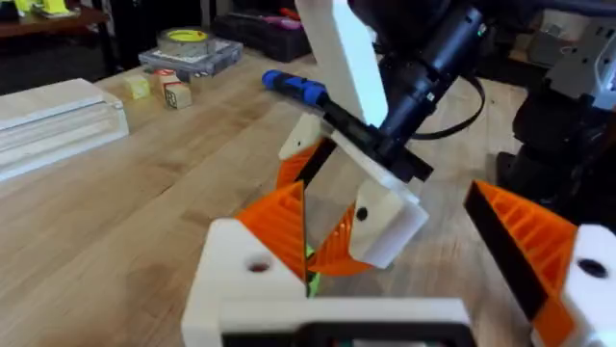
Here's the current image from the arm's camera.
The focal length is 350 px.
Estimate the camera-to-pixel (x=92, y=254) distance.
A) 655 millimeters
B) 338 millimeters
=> B)
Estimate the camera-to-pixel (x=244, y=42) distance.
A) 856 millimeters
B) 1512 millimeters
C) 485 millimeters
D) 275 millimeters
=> A)
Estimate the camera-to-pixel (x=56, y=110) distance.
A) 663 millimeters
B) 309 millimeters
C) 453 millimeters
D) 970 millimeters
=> C)
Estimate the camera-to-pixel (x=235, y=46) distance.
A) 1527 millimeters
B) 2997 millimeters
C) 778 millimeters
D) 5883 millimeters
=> C)
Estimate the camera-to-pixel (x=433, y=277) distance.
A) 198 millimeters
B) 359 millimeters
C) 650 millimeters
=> B)
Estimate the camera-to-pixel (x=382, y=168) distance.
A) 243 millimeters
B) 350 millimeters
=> A)
